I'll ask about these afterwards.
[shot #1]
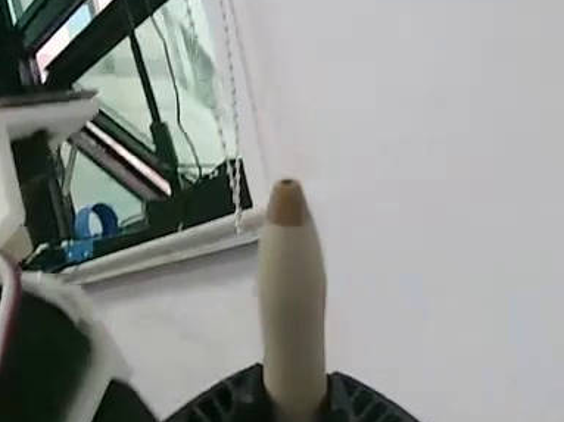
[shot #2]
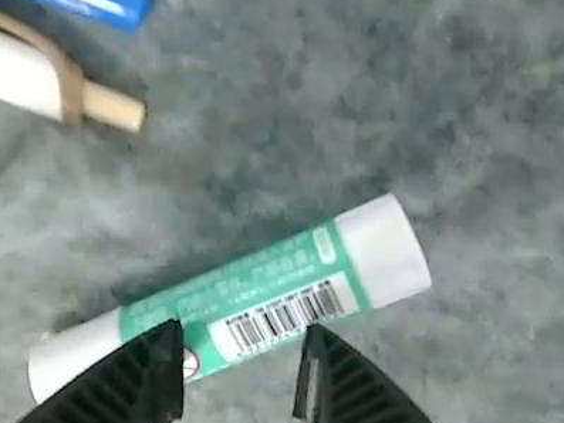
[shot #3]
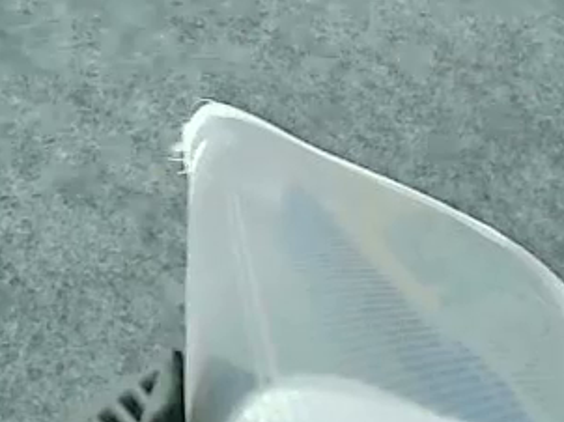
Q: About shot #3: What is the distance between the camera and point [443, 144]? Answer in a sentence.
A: Point [443, 144] sits 11.4 in from the camera.
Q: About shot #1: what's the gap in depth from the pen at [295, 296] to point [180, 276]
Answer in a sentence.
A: Along the optical axis, point [180, 276] is offset behind the pen at [295, 296] by 25.9 in.
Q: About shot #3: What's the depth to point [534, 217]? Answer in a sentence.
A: Along the camera's viewing axis, point [534, 217] is 11.4 in out.
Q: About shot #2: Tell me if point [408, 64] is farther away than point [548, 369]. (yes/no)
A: no
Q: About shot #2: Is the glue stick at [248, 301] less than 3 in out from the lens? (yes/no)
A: no
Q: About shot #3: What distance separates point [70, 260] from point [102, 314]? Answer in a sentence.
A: Going straight from point [70, 260] to point [102, 314] covers 0.8 in.
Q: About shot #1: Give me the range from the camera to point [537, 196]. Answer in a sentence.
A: The camera sees point [537, 196] at a depth of 16.8 in.
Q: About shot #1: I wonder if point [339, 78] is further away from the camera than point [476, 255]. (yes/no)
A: yes
